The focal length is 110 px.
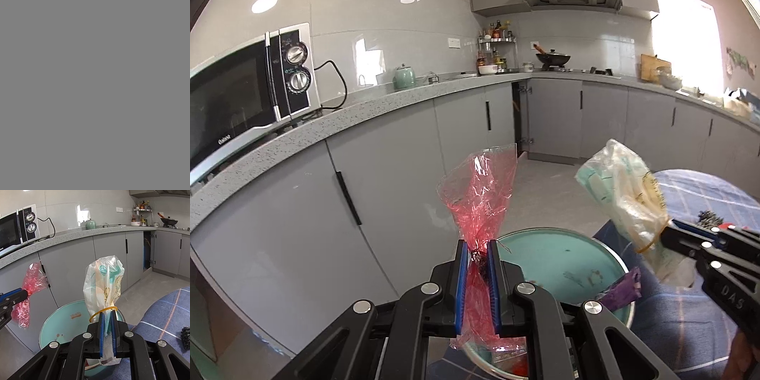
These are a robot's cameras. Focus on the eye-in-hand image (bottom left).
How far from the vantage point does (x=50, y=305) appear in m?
0.671

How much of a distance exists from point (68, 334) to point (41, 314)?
1.312 feet

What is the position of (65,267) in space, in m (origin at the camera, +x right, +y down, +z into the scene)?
(-0.189, -0.110, 0.663)

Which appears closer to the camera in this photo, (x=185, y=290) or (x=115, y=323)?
(x=115, y=323)

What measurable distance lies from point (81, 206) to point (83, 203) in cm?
6.4

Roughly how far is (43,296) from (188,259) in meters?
1.787

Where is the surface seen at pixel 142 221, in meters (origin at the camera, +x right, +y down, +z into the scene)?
(0.901, -1.276, 1.702)

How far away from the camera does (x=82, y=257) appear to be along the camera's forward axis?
2.355 feet

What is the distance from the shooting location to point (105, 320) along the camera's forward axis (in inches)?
4.57

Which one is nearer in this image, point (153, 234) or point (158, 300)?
point (158, 300)

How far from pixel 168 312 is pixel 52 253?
613 mm

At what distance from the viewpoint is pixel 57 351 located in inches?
2.45

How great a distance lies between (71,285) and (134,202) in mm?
2102

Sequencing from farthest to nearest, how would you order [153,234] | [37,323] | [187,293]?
[153,234], [37,323], [187,293]

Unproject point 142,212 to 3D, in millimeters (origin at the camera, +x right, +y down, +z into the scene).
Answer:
(954, -1544, 1721)

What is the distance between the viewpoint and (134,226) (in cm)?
94.9

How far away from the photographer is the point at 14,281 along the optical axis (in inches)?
18.46

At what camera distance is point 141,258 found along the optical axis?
4.128ft

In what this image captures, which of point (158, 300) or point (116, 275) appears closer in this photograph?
point (116, 275)

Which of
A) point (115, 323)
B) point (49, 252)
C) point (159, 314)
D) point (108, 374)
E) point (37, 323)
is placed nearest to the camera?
point (115, 323)

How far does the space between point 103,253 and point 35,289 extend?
715 mm

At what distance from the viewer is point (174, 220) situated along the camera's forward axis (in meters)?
1.128

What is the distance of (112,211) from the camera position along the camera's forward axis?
4.598ft
